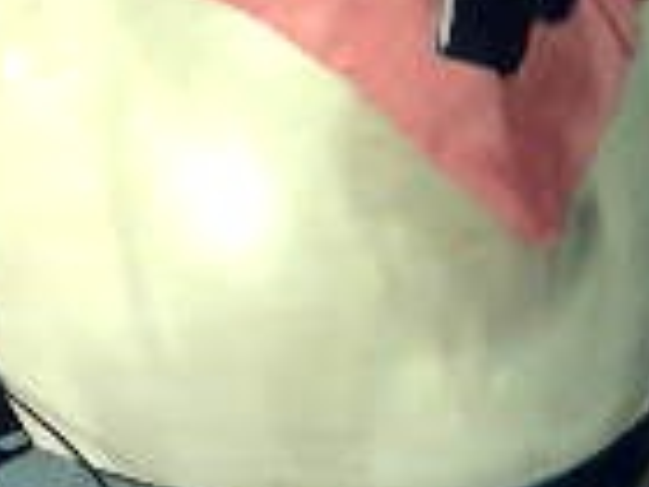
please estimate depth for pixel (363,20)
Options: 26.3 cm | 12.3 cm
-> 12.3 cm
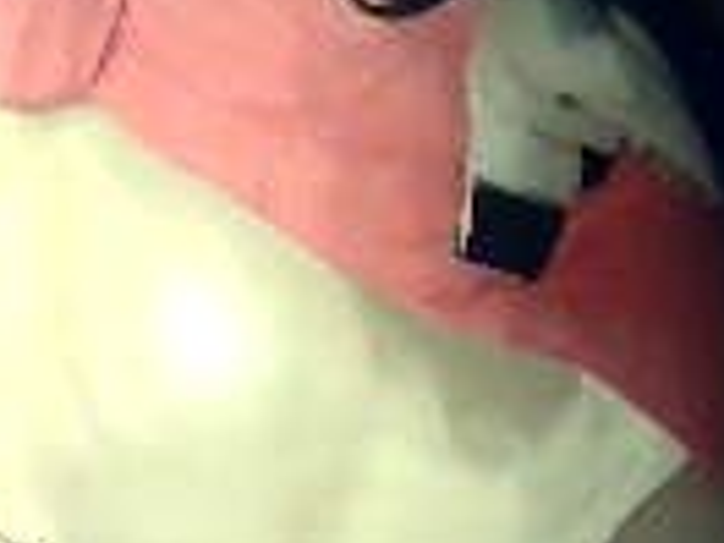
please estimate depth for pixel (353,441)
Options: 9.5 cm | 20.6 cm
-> 20.6 cm
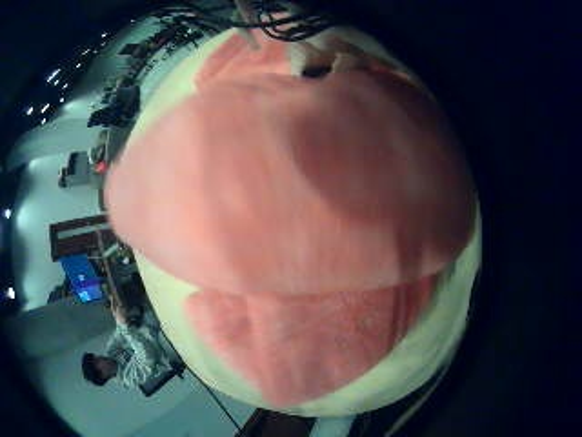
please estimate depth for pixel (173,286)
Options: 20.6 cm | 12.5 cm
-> 20.6 cm
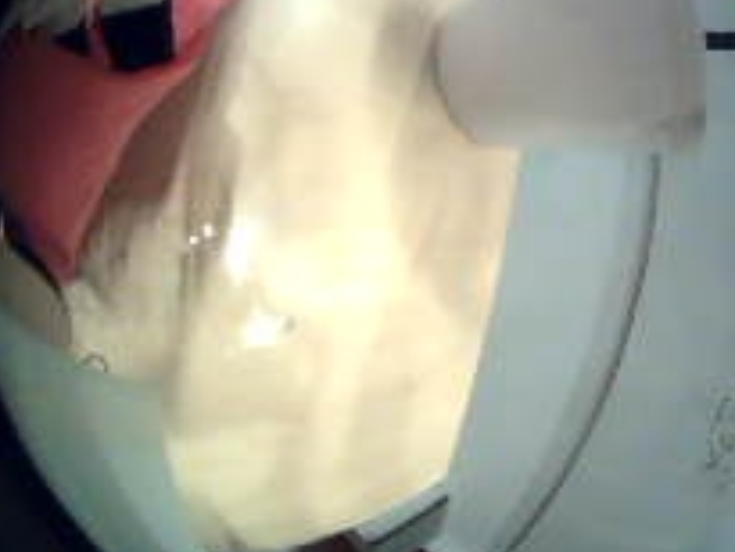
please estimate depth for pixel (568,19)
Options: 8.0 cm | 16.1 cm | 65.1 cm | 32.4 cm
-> 8.0 cm
